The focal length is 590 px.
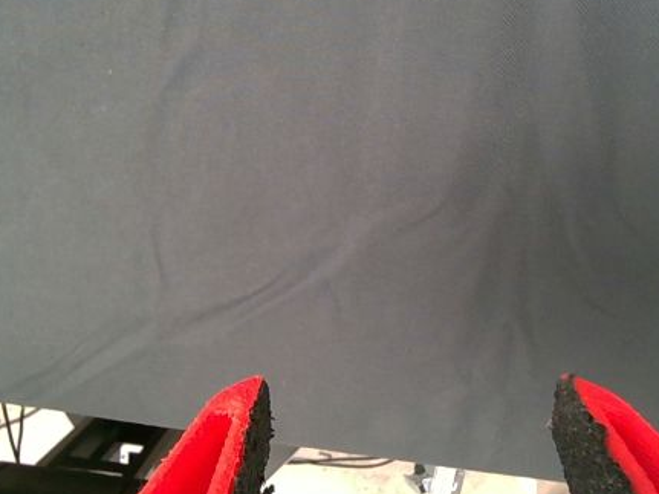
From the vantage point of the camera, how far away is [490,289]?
262mm

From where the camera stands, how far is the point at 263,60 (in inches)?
9.08

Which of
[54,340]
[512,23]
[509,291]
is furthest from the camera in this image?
[54,340]

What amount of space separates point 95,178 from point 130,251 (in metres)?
0.035

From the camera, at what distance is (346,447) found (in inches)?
11.91

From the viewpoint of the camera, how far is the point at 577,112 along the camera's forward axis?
0.751 feet

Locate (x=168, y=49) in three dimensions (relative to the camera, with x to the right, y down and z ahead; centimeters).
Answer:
(-6.2, -7.6, 23.1)

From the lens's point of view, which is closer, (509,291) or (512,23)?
(512,23)

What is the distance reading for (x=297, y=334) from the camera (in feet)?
0.913

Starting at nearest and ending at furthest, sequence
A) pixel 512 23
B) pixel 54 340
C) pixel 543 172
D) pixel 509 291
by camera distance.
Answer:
1. pixel 512 23
2. pixel 543 172
3. pixel 509 291
4. pixel 54 340

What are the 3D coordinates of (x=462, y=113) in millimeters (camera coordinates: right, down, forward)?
(53, -53, 233)

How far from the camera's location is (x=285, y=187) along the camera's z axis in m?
0.250

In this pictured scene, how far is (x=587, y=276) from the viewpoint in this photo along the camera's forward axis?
0.255 metres

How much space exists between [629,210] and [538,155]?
4.7 centimetres

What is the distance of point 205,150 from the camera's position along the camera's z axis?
9.71 inches

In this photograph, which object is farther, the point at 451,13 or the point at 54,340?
the point at 54,340

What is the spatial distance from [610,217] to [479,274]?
60mm

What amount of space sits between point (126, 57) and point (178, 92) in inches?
0.91

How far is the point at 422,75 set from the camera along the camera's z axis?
0.228 metres

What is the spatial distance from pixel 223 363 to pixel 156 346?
0.033 m

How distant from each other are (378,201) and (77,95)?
0.129 meters

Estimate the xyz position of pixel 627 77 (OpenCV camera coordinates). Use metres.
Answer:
(0.116, -0.066, 0.222)

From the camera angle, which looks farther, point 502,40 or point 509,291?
point 509,291
